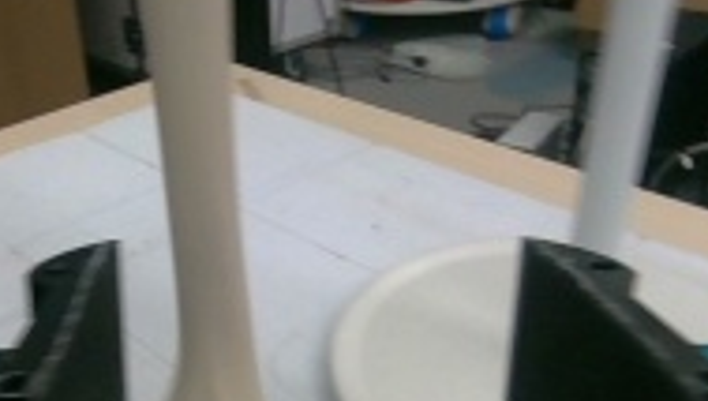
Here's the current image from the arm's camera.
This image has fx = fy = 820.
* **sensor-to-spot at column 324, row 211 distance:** 51.1 cm
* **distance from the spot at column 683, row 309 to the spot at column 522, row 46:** 286.0 cm
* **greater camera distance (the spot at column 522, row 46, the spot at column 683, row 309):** the spot at column 522, row 46
